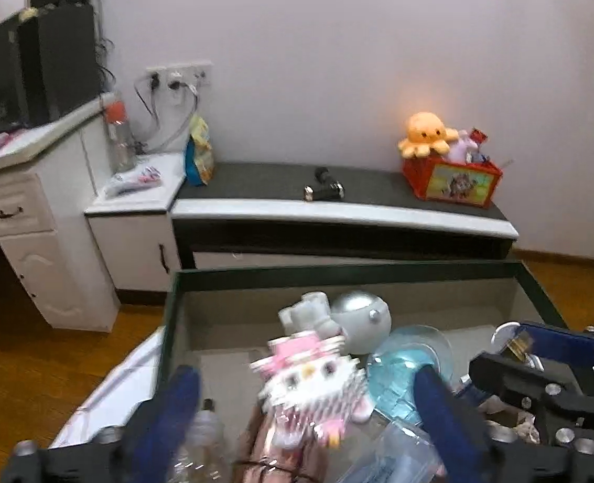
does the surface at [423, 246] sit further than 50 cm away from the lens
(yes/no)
yes
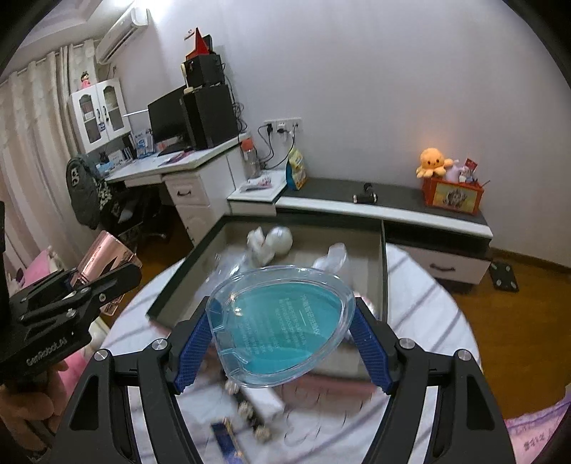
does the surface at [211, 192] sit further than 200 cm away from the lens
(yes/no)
no
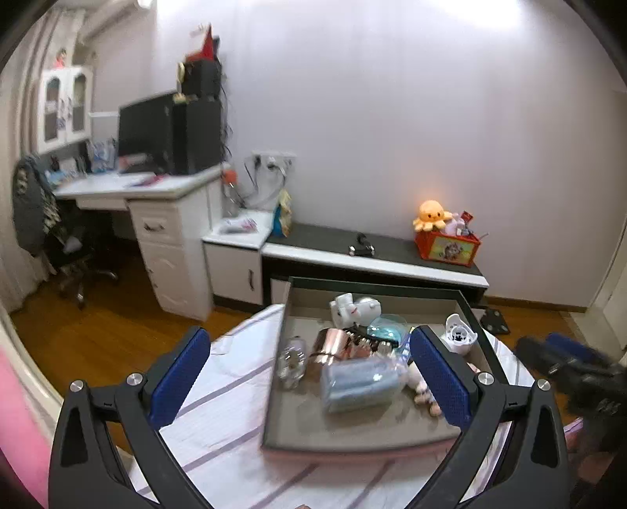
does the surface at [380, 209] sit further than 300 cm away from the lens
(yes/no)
no
